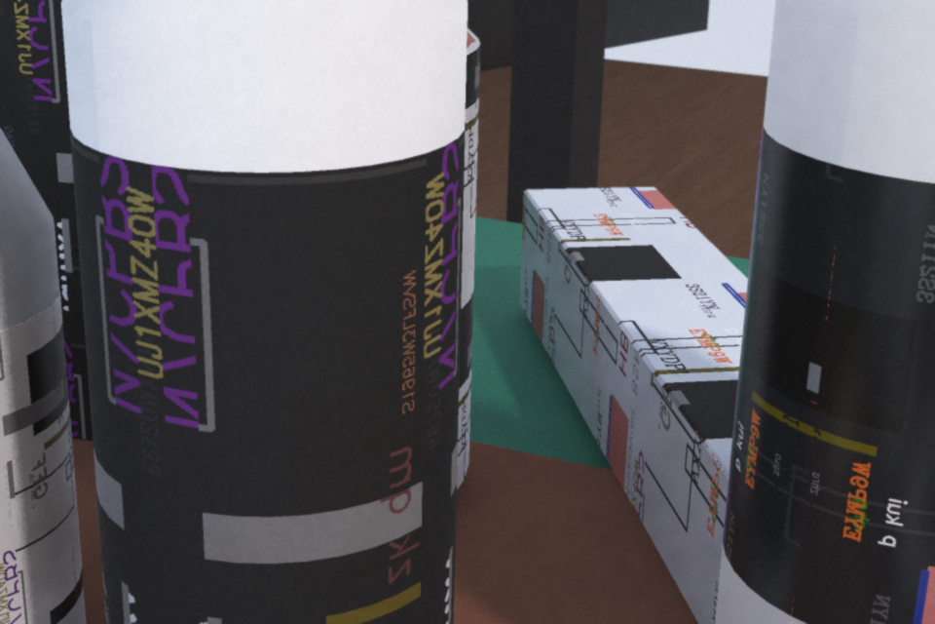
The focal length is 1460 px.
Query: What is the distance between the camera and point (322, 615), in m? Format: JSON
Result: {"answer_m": 0.231}
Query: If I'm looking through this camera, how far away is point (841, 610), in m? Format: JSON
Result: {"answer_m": 0.230}
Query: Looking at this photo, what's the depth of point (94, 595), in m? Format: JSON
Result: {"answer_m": 0.311}
